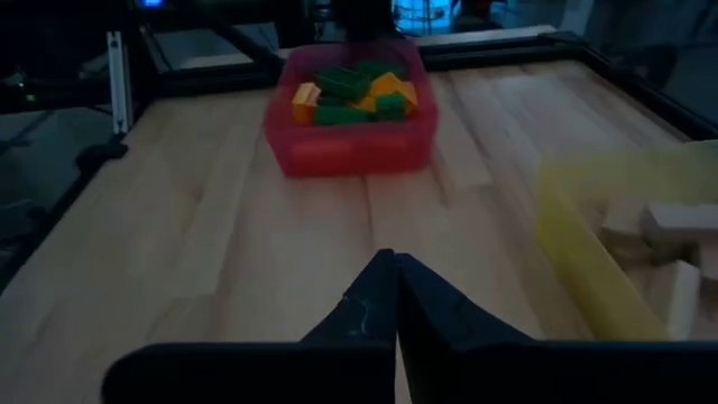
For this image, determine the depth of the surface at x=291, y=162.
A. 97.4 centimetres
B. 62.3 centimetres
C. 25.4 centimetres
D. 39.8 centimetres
D
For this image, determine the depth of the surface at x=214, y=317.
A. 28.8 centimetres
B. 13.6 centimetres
A
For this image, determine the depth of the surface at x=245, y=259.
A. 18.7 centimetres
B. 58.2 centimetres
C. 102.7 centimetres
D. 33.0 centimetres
D
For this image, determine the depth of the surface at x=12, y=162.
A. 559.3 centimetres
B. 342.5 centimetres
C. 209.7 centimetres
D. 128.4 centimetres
C
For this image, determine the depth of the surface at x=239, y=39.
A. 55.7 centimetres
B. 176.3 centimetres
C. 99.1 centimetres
A
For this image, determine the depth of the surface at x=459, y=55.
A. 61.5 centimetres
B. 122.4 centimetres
A
